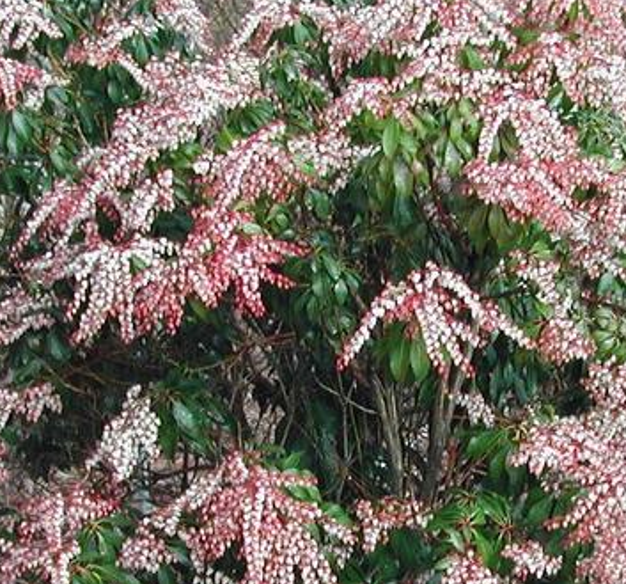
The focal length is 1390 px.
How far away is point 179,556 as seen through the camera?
9.35 feet

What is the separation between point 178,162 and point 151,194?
15 centimetres

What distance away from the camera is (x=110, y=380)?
10.2 feet

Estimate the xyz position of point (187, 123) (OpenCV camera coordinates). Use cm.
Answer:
(-25, -33, 279)

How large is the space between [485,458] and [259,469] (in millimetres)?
483

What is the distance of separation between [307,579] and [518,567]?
43 centimetres

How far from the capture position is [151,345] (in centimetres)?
308

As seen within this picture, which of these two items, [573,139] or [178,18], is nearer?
[573,139]

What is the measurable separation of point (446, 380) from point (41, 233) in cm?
100

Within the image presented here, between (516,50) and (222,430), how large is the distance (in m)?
1.03

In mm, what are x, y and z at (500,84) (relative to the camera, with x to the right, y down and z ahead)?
(368, -405, 2732)

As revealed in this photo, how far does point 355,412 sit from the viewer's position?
323 cm

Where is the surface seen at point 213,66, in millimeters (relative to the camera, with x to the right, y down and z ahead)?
(-211, -480, 3015)

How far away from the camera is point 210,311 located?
286 cm

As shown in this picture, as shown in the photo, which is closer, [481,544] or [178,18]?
[481,544]

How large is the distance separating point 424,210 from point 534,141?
29 cm

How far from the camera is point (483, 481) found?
3.10 meters

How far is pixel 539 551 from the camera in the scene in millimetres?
2737

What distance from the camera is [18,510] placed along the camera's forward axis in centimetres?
322

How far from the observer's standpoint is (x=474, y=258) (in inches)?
114

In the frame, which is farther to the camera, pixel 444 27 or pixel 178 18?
pixel 178 18
